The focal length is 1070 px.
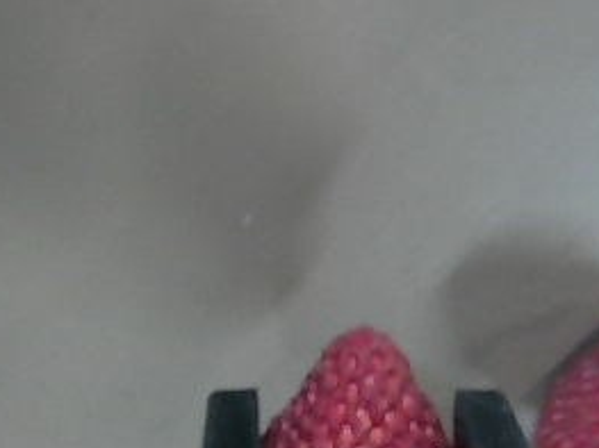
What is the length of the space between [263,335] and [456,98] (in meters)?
0.052

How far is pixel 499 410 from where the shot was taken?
14.8 cm

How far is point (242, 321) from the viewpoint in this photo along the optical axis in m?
0.178

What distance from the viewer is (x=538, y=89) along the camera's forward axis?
0.519ft

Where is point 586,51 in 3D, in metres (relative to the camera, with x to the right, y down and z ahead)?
(0.042, -0.025, 0.155)

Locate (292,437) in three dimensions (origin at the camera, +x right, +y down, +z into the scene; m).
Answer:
(-0.001, 0.031, 0.155)

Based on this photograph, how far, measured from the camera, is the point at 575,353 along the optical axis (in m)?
0.191

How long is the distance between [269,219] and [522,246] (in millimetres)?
42

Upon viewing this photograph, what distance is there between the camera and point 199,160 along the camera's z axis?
6.26 inches

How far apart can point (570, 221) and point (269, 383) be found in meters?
0.058

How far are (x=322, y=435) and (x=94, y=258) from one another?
0.045m

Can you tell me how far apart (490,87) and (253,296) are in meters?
0.051

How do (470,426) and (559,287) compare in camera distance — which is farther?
(559,287)

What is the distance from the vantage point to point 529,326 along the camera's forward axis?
7.32 inches

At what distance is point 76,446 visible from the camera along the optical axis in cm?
19.0

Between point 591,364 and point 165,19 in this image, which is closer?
point 165,19

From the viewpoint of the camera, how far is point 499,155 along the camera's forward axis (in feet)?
0.539

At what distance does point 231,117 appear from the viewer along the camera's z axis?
0.510ft

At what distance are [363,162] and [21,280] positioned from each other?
0.057 m

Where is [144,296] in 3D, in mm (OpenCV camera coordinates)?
(-25, 12, 173)

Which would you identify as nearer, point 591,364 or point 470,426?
point 470,426
